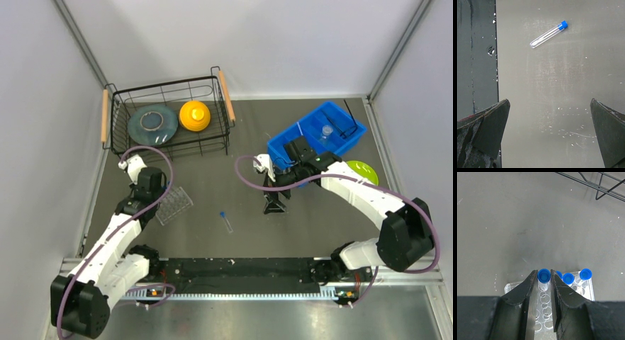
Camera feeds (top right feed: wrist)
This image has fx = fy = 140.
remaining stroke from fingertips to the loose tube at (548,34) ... 7 in.
